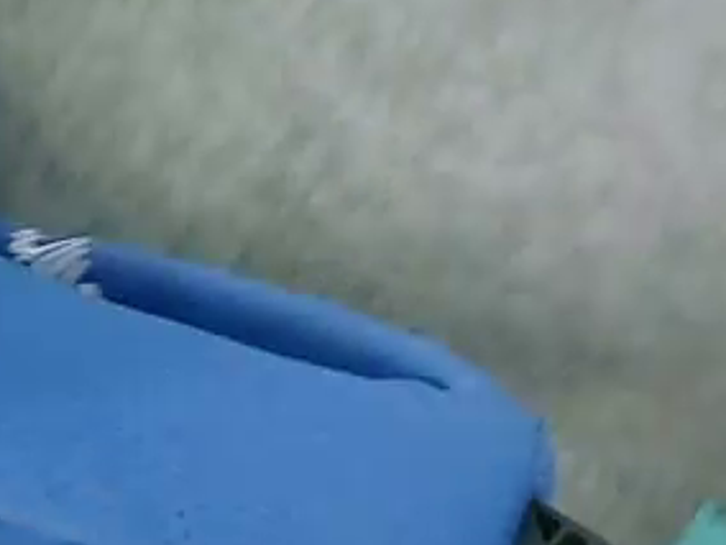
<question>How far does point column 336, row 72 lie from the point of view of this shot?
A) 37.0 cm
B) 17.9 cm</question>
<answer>A</answer>
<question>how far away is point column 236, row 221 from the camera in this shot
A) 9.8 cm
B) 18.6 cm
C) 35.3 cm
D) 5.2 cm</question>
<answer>C</answer>
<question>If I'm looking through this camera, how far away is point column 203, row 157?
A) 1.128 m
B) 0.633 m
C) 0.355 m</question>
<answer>C</answer>
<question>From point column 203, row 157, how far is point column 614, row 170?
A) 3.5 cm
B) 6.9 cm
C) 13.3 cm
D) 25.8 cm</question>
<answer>C</answer>
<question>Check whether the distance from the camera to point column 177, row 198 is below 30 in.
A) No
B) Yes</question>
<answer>B</answer>
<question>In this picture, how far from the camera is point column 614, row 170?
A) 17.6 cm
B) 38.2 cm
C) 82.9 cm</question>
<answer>B</answer>
